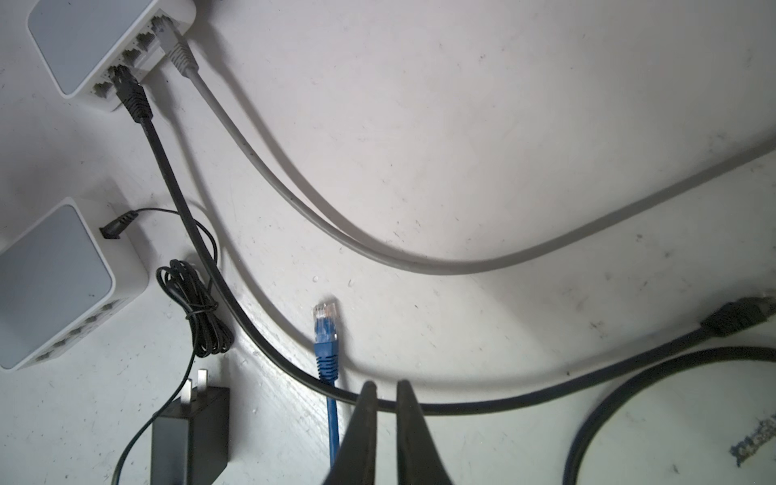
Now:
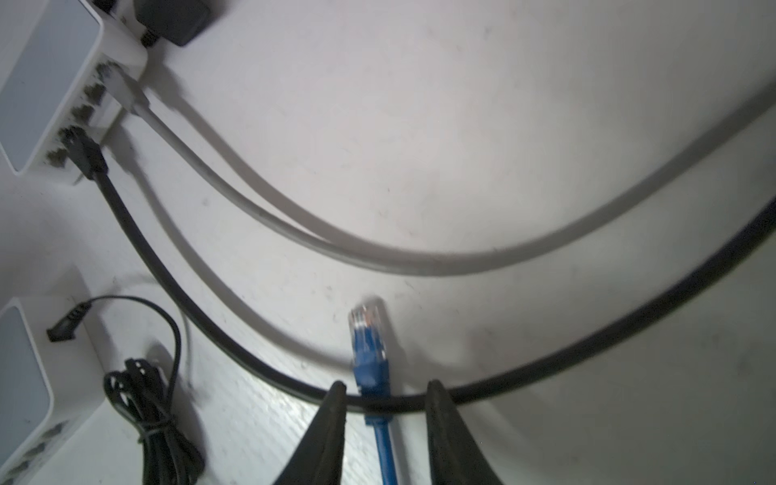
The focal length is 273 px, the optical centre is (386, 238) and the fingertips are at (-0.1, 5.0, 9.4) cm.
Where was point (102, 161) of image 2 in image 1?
[148, 108]
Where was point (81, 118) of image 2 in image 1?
[127, 57]
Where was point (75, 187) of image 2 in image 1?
[111, 113]
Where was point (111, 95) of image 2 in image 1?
[159, 44]
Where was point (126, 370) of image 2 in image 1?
[172, 267]
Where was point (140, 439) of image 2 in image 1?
[187, 316]
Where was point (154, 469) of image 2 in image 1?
[201, 336]
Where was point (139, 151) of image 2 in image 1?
[176, 100]
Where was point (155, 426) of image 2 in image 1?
[200, 308]
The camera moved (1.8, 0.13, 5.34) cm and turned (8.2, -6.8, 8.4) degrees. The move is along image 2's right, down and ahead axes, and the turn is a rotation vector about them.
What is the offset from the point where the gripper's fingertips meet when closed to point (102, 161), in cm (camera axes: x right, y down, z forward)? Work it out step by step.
Same point in image 1: (148, 108)
Lens distortion: small
With the camera's turn undone = (148, 108) rotated by (-8.2, 6.8, -8.4) degrees = (197, 191)
Shift in x = 197 − 102 = 95 px
Pixels from centre = 197 − 386 = -189 px
Depth = (focal length × move right − pixels from centre × move ahead) ÷ shift = (273 × 1.8 − (-189) × 5.34) ÷ 95 = (491.4 − (-1009.26)) ÷ 95 = 1500.66 ÷ 95 = 15.8 cm
Right of the camera ≈ -16.5 cm
Down from the camera ≈ -4.2 cm
From the fingertips = (right, down, depth) − fingertips = (-16.5, -4.2, 15.8) − (-0.1, 5.0, 9.4) = (-16.4, -9.2, 6.4) cm
Between the fingers? no
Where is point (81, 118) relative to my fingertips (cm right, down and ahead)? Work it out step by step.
Same point in image 1: (127, 57)
Lens distortion: small
With the camera's turn undone = (127, 57) rotated by (-8.2, 6.8, -8.4) degrees = (180, 153)
Shift in x = 180 − 81 = 99 px
Pixels from centre = 180 − 386 = -206 px
Depth = (focal length × move right − pixels from centre × move ahead) ÷ shift = (273 × 1.8 − (-206) × 5.34) ÷ 99 = (491.4 − (-1100.04)) ÷ 99 = 1591.44 ÷ 99 = 16.1 cm
Right of the camera ≈ -18.1 cm
Down from the camera ≈ -6.7 cm
From the fingertips = (right, down, depth) − fingertips = (-18.1, -6.7, 16.1) − (-0.1, 5.0, 9.4) = (-18.0, -11.7, 6.7) cm
Between the fingers? no
